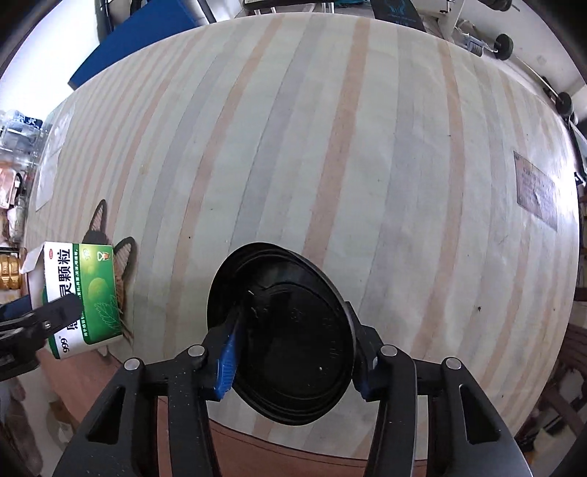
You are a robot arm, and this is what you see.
Out of the spot at pixel (x=159, y=104) and the round black plastic lid at (x=283, y=331), the one further from the camera is the spot at pixel (x=159, y=104).
The distance from the camera to the spot at pixel (x=400, y=181) comes out to 4.6 in.
Straight-line distance, the spot at pixel (x=200, y=302) to the round black plastic lid at (x=283, y=331): 2.4 in.
The camera is separated from the spot at pixel (x=313, y=219) by 4.9 in.
The camera depth at the spot at pixel (x=200, y=302) is 5.2 in.
Judging by eye, the spot at pixel (x=199, y=335) is 5.2 in from the camera.
A string stretched from the spot at pixel (x=313, y=219) to the spot at pixel (x=110, y=246) would measure 6.2 in.
The spot at pixel (x=184, y=366) sits 2.6 in from the camera.
